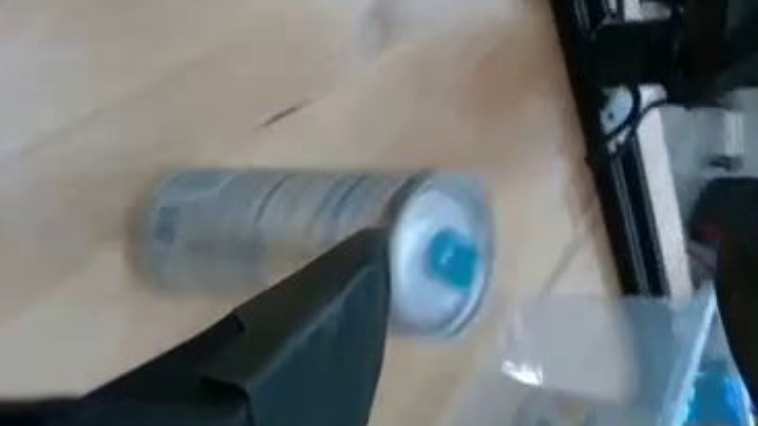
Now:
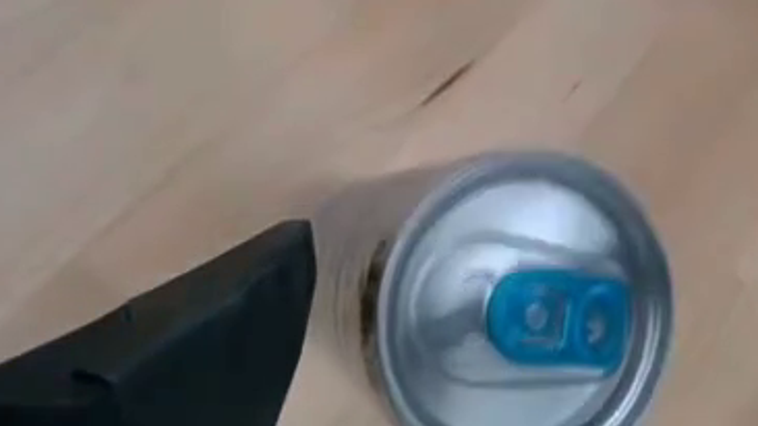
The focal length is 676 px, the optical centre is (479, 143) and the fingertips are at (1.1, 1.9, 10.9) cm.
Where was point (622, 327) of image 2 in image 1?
[471, 271]
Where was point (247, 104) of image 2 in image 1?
[145, 86]
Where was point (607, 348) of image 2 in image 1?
[466, 279]
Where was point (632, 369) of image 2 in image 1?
[470, 292]
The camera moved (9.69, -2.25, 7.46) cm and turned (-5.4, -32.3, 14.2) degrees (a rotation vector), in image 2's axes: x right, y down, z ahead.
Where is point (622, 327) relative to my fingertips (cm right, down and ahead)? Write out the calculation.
Match in image 1: (471, 271)
Lens distortion: small
Corrected for the turn = (471, 271) rotated by (5.4, 32.3, -14.2) degrees = (920, 166)
Parallax in x = 920 − 622 = 298 px
Pixels from centre = 920 − 479 = 441 px
Depth = (focal length × move right − pixels from centre × move ahead) ÷ parallax = (676 × 9.69 − 441 × 7.46) ÷ 298 = (6550.44 − 3289.86) ÷ 298 = 3260.58 ÷ 298 = 10.9 cm
Right of the camera = (x − centre x) × depth ÷ focal length = (622 − 479) × 10.9 ÷ 676 = 2.3 cm
Down from the camera = (y − centre y) × depth ÷ focal length = (327 − 143) × 10.9 ÷ 676 = 3.0 cm
Offset = (right, down, depth) − fingertips = (2.3, 3.0, 10.9) − (1.1, 1.9, 10.9) = (1.2, 1.1, 0.0) cm
Between the fingers? maybe
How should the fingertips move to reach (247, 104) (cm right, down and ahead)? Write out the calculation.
Match in image 1: (145, 86)
Lens distortion: small
Corrected for the turn = (145, 86) rotated by (5.4, 32.3, -14.2) degrees = (535, 60)
Parallax in x = 535 − 247 = 288 px
Pixels from centre = 535 − 479 = 56 px
Depth = (focal length × move right − pixels from centre × move ahead) ÷ parallax = (676 × 9.69 − 56 × 7.46) ÷ 288 = (6550.44 − 417.76) ÷ 288 = 6132.68 ÷ 288 = 21.3 cm
Right of the camera = (x − centre x) × depth ÷ focal length = (247 − 479) × 21.3 ÷ 676 = -7.3 cm
Down from the camera = (y − centre y) × depth ÷ focal length = (104 − 143) × 21.3 ÷ 676 = -1.2 cm
Offset = (right, down, depth) − fingertips = (-7.3, -1.2, 21.3) − (1.1, 1.9, 10.9) = (-8.4, -3.1, 10.4) cm
Between the fingers? no
